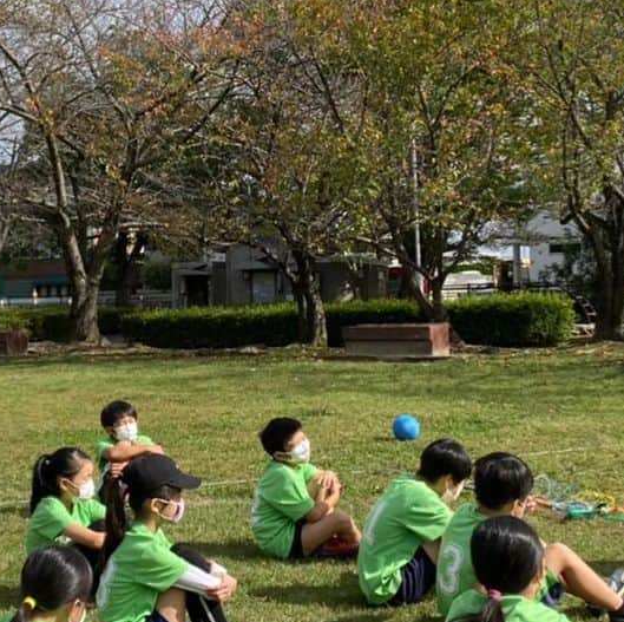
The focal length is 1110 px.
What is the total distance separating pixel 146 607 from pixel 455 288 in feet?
130

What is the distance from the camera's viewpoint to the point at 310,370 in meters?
17.0

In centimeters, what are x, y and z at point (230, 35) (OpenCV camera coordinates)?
(-149, -503, 2015)

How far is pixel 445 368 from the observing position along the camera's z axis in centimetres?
1649

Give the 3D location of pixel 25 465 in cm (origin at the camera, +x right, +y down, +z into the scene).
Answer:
(-244, 131, 944)

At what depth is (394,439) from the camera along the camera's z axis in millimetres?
10062

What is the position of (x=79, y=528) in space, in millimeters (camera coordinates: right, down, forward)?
(-1140, 1062, 5474)

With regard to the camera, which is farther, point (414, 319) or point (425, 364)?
point (414, 319)

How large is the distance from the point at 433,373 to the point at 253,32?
7632mm

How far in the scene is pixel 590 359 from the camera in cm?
1710

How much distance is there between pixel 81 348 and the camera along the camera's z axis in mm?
23351

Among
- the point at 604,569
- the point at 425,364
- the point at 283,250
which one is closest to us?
the point at 604,569

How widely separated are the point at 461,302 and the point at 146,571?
18429mm

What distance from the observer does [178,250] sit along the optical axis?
91.5 feet

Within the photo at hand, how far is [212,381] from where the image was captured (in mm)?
15936

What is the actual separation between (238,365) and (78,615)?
15.2m

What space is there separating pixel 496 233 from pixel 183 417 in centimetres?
1605

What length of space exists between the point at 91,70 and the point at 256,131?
392 cm

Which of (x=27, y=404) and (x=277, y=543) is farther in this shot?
(x=27, y=404)

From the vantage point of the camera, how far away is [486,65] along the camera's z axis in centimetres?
1857

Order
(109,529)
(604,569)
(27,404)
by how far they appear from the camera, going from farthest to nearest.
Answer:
(27,404), (604,569), (109,529)

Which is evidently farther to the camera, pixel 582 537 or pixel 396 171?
pixel 396 171

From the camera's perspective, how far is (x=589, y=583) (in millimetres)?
4242
